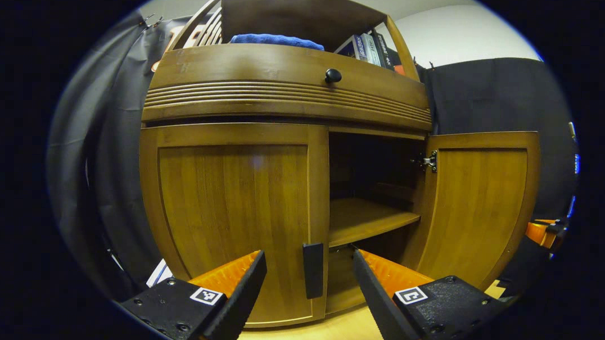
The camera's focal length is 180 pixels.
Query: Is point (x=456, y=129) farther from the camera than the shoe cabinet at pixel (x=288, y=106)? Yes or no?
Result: yes
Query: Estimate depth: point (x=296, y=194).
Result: 24.0 centimeters
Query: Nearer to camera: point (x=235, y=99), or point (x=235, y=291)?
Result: point (x=235, y=291)
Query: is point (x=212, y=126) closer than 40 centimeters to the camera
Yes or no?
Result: yes
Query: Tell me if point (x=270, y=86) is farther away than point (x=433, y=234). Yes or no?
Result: no
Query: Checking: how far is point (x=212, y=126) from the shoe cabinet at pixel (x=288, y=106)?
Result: 10.0 centimeters
